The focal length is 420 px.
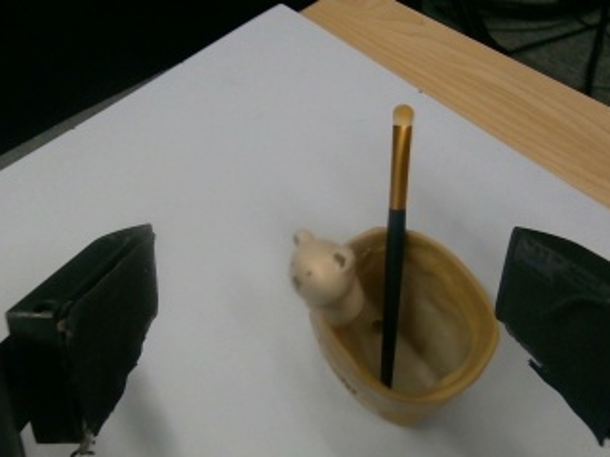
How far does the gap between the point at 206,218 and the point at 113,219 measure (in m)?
0.078

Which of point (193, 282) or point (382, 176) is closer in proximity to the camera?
point (193, 282)

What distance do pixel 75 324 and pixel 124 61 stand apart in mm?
1228

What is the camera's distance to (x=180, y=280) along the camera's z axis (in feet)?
0.915

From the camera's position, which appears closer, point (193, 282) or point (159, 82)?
point (193, 282)

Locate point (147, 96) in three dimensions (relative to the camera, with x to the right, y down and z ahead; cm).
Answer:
(-15.1, -12.7, 38.8)

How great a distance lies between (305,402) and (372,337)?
0.170 feet

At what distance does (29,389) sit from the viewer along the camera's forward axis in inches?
2.43

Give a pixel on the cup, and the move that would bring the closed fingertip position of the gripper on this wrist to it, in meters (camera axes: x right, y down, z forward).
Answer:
[414,351], offset (0.056, 0.059, 0.116)

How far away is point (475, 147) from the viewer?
0.299m

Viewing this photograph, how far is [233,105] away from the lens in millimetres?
362

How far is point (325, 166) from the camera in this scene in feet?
1.023

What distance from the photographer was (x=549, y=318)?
0.264 feet

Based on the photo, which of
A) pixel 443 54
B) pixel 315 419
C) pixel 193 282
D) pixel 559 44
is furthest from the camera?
pixel 559 44

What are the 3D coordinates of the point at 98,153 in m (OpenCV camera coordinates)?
(-0.184, -0.067, 0.357)

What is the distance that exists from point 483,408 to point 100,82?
47.74 inches

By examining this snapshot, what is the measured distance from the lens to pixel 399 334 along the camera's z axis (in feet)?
0.767

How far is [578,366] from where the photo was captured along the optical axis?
0.074 meters
